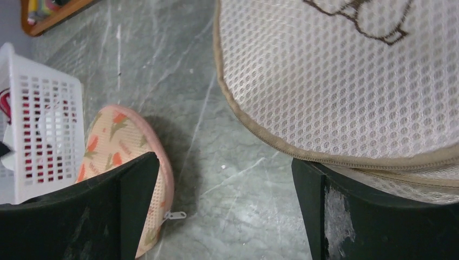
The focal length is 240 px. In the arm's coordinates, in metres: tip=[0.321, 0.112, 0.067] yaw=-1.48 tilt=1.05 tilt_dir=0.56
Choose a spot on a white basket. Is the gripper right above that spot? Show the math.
White basket: pixel (45, 91)
Spot straight below the gripper: (271, 152)
Error right in the picture ≈ -0.362 m
Error up in the picture ≈ 0.080 m
Picture right, in the arm's axes = (cos(yaw), sin(yaw)) = (cos(-1.48), sin(-1.48)) = (0.091, -0.996)
Picture up, in the arm's axes = (-sin(yaw), cos(yaw)) = (0.996, 0.091)
Move = error right × picture right + error up × picture up = -0.362 × (0.091, -0.996) + 0.080 × (0.996, 0.091) = (0.047, 0.368) m
New position = tip + move = (0.321, 0.112) + (0.047, 0.368) = (0.368, 0.480) m
Length of the move = √(0.047² + 0.368²) = 0.371 m
Lined up (within 0.02 m)? 0.371 ≥ 0.02, so no
